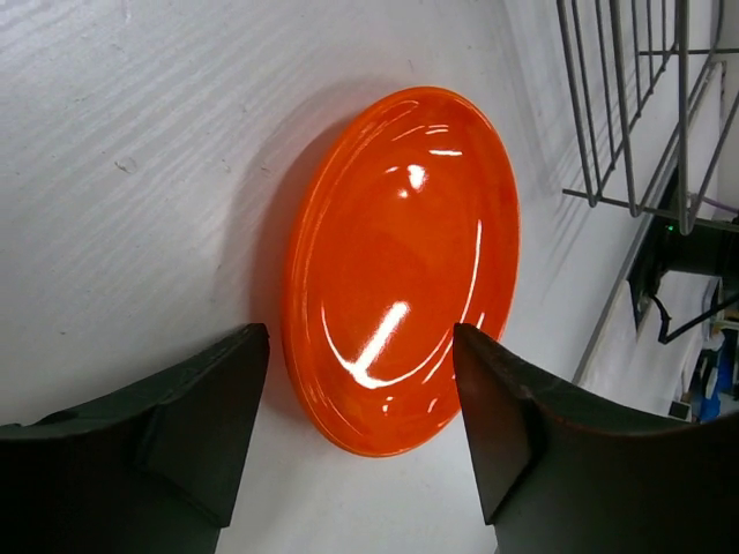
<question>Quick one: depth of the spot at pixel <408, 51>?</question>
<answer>It's roughly 17.9 centimetres from the lens.</answer>
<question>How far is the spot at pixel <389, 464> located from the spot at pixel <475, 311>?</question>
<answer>~8.9 centimetres</answer>
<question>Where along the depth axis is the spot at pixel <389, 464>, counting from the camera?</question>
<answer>It's roughly 22.2 centimetres from the lens.</answer>
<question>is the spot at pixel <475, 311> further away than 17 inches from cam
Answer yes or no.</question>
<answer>no</answer>
